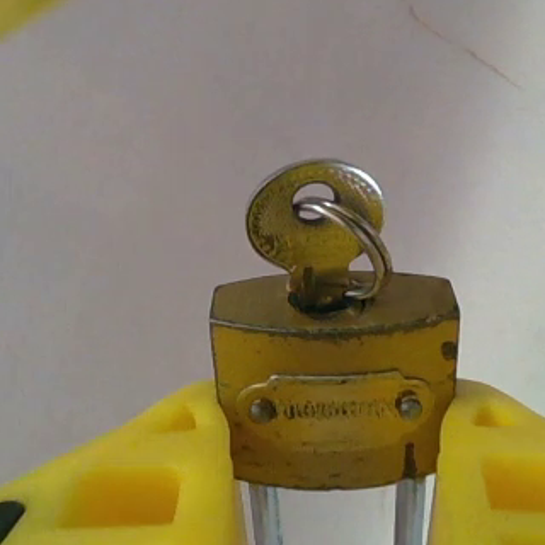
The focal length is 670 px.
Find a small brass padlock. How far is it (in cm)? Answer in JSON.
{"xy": [332, 358], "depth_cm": 7.9}
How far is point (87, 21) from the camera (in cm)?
37.1
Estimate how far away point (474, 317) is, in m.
0.226
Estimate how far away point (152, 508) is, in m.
0.073
